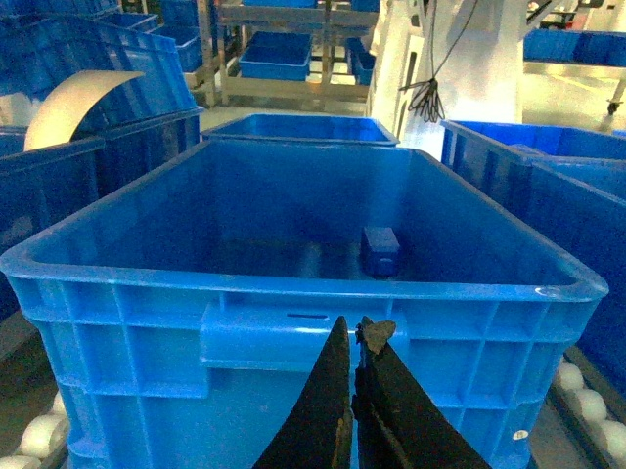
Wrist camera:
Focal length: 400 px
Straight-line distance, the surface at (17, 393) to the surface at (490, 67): 130 cm.
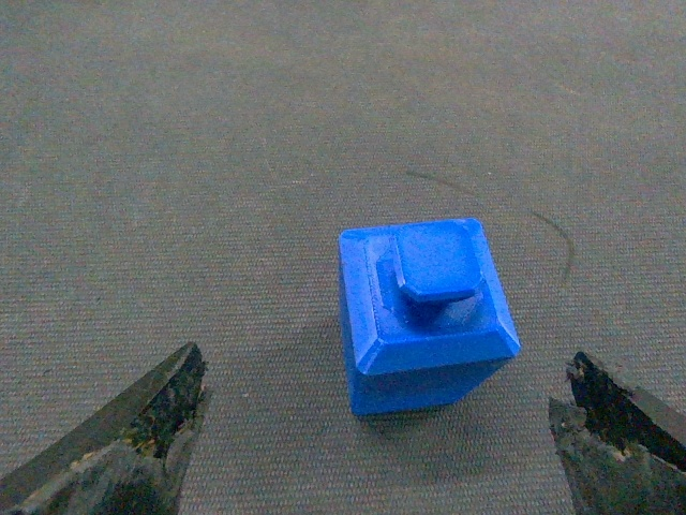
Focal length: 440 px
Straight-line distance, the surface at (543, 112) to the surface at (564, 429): 24 cm.
